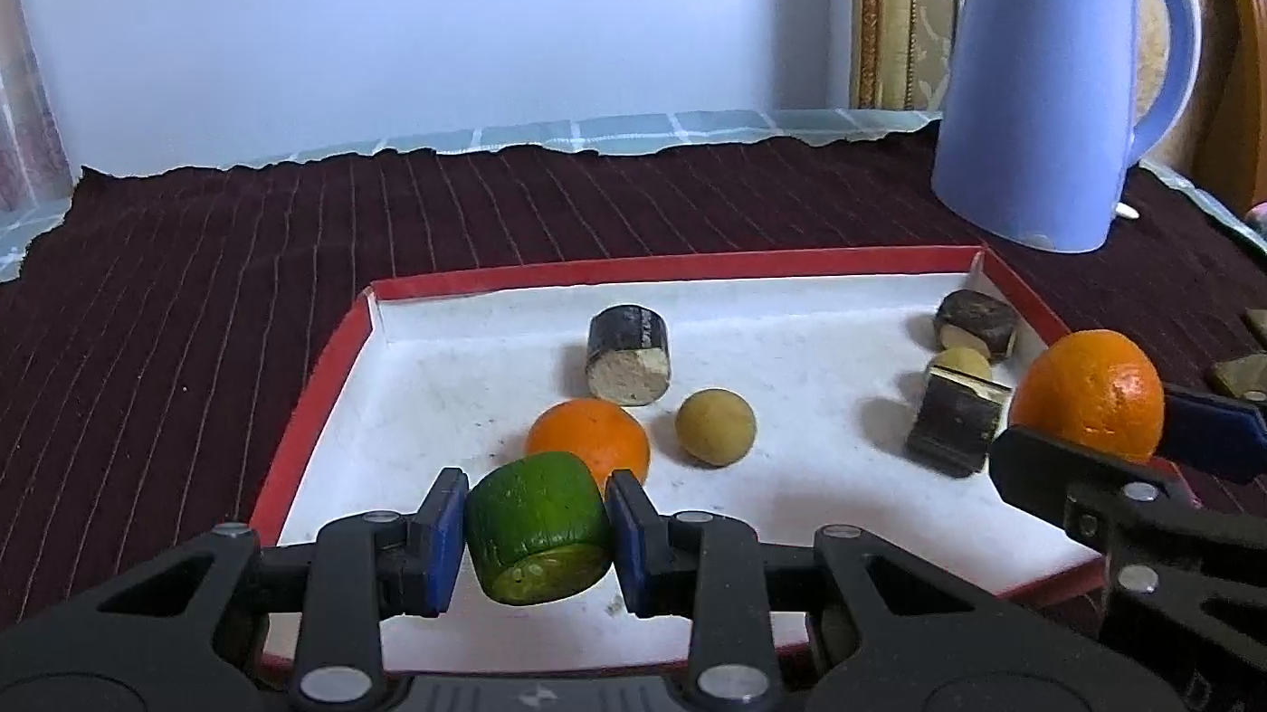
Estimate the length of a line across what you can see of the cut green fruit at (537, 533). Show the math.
True span ≈ 3.1 cm
Opposite edges: (518, 459), (555, 601)
Span in the image = sqrt((555 - 518)^2 + (601 - 459)^2) = 147 px
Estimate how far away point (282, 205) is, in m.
0.50
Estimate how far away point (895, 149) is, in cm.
50.2
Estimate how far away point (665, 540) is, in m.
0.10
